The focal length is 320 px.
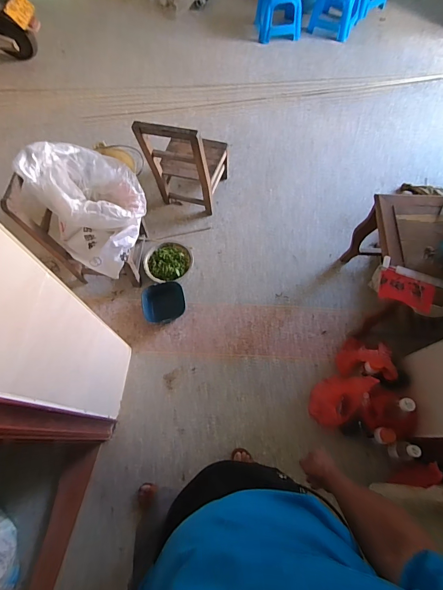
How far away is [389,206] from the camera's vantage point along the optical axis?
4.294ft

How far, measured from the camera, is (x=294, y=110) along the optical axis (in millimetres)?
2227

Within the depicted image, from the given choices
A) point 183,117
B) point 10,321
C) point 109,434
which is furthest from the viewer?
point 183,117

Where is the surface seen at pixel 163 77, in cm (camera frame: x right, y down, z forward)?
(-42.5, -158.4, 235.0)

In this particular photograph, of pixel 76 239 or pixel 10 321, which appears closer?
pixel 10 321

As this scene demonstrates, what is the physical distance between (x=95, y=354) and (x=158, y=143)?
5.045 feet

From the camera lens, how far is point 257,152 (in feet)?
6.791

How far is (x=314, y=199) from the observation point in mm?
1937

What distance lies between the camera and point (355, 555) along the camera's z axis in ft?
1.409

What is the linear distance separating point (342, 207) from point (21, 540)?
7.214ft

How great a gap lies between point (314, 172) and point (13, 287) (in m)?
1.821

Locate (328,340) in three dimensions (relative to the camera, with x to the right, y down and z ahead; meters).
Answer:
(0.515, 0.218, 1.563)

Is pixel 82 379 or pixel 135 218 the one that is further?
pixel 135 218

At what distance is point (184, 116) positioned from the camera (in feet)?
7.109

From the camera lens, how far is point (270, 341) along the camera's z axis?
1.577m

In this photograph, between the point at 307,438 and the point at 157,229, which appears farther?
the point at 157,229

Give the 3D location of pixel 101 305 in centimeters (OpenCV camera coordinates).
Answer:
(-61.8, 5.3, 166.0)

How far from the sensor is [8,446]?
1.287 m

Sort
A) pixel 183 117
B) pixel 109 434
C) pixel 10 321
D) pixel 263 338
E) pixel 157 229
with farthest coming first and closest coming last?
pixel 183 117, pixel 157 229, pixel 263 338, pixel 109 434, pixel 10 321

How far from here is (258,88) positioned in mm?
2332

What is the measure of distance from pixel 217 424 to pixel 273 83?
2.371 metres

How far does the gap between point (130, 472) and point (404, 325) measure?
142.9 centimetres

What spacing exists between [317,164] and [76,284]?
63.41 inches
